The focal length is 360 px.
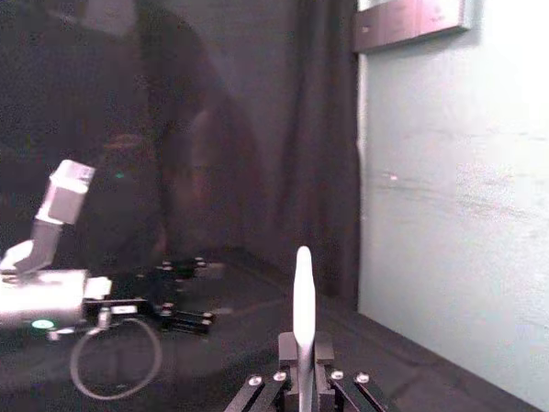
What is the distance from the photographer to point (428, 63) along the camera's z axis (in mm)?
764

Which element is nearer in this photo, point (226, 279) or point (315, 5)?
point (226, 279)

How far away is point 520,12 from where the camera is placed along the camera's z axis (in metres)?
0.613

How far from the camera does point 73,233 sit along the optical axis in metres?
0.783

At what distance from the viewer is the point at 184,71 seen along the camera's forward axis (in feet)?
2.670

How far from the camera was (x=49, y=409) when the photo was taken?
1.260 feet

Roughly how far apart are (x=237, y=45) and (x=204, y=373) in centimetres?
70.3

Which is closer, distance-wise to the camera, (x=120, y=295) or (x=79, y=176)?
(x=79, y=176)

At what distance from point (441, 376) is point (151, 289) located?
0.356m

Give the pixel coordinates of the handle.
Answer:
[303,300]

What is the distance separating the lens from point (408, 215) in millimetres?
853

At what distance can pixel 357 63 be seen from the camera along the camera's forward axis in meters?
0.898

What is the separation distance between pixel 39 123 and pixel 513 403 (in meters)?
0.879

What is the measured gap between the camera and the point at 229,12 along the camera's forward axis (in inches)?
32.18

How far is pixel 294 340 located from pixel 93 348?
0.455 metres

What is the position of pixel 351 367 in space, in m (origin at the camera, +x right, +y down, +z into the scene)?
(0.096, 0.203, 0.449)

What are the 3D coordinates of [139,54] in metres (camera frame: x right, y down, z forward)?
(-0.286, -0.320, 0.765)

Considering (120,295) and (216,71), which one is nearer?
(120,295)
